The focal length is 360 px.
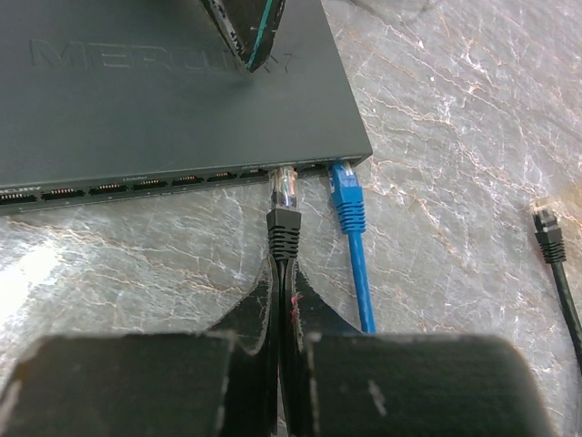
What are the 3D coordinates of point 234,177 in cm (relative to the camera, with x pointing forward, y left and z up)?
(16.2, 2.5, 1.9)

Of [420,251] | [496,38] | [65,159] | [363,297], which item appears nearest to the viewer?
[65,159]

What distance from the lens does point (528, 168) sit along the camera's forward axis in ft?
0.865

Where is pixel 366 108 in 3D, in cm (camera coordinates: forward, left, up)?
(21.5, -4.7, 6.7)

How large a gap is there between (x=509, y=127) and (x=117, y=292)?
0.288 metres

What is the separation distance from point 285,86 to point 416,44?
146 millimetres

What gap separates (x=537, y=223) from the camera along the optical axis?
241mm

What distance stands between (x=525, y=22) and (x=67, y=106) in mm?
392

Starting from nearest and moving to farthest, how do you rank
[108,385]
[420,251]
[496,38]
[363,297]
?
[108,385] → [363,297] → [420,251] → [496,38]

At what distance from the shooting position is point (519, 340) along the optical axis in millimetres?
208

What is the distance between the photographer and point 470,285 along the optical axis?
20.6cm

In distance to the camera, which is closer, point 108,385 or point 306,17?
point 108,385

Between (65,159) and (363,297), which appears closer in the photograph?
(65,159)

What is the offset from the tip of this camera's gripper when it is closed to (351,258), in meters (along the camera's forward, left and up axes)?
(0.023, -0.032, 0.002)

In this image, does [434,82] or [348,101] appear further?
[434,82]

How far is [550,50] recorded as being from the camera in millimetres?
335

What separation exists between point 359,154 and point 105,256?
4.69 inches

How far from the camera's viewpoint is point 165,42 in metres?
0.145

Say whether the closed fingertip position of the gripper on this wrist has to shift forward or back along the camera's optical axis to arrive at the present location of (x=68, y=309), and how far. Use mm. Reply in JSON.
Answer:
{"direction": "back", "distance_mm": 23}

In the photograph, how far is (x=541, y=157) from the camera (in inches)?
10.80

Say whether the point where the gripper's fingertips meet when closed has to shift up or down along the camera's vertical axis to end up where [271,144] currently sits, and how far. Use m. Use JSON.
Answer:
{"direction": "up", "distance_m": 0.053}

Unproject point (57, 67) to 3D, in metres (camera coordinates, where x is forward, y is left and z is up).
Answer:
(0.125, 0.082, 0.054)

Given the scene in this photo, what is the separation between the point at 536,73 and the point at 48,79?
14.41 inches

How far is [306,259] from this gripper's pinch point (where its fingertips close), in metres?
0.022

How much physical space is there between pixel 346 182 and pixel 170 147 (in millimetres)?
82

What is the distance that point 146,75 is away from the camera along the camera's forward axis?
0.137 meters

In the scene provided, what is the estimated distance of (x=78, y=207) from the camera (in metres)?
0.137
